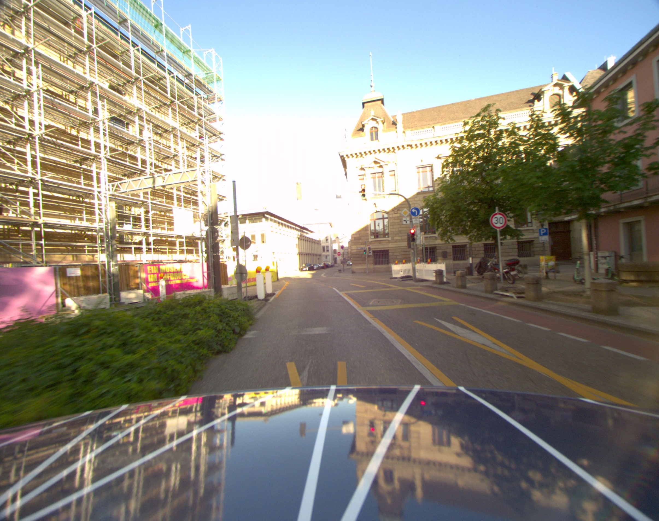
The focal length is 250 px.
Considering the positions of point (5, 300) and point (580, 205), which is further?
point (5, 300)

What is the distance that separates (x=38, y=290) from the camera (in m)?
8.61

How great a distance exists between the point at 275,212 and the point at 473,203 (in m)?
38.6

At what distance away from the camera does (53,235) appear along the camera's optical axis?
1402cm

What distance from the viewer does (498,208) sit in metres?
13.7

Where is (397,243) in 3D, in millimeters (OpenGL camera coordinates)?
(8252, 2060, -29634)

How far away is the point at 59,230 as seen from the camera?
13813mm

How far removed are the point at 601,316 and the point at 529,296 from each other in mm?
1821

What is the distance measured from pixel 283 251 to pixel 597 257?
41.9 metres

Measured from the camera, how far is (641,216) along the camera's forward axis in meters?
12.5

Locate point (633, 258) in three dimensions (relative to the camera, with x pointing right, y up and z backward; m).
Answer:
(16.53, 0.10, -13.20)

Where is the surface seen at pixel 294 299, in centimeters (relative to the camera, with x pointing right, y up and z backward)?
(-158, -180, -1148)

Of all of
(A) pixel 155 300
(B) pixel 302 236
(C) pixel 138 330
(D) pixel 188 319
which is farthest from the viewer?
(B) pixel 302 236

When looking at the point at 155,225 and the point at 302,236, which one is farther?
the point at 302,236

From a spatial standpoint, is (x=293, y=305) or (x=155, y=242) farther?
(x=155, y=242)

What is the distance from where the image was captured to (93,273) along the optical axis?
10.3 meters

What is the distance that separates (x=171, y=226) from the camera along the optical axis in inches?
818

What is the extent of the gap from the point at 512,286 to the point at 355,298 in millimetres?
7368

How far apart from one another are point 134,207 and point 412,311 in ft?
64.4

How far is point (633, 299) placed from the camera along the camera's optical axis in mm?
8057

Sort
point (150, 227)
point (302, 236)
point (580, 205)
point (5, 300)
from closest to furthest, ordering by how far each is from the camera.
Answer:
point (580, 205), point (5, 300), point (150, 227), point (302, 236)

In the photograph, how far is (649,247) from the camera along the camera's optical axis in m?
12.1

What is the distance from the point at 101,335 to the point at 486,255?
31.9 m
